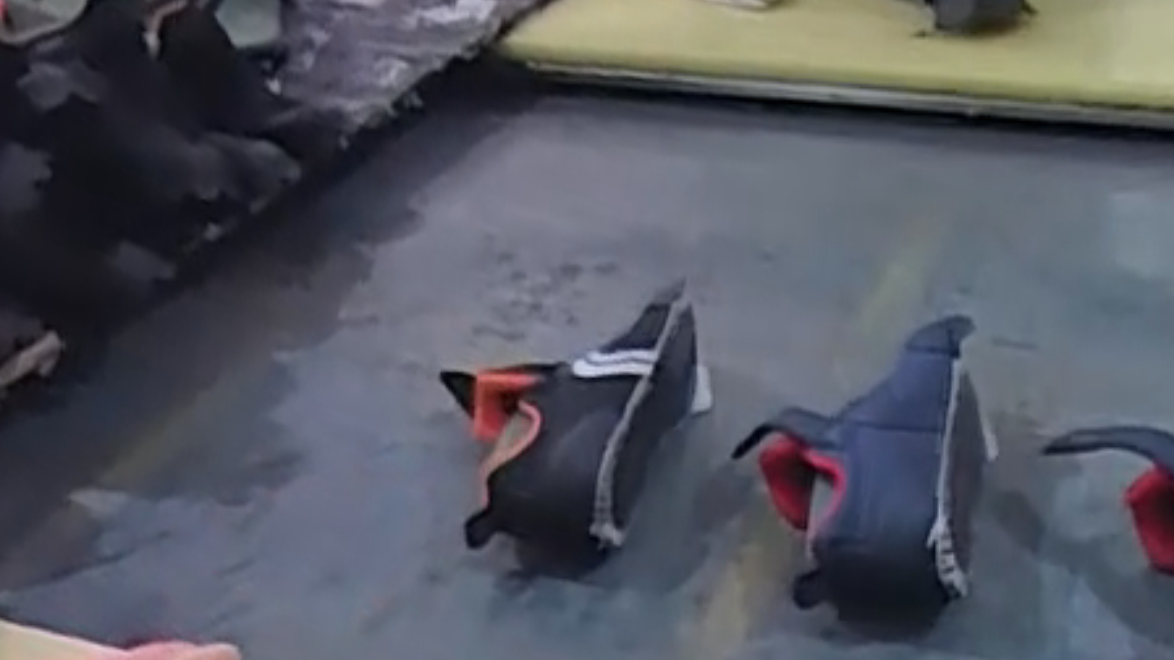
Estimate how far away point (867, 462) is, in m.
0.689
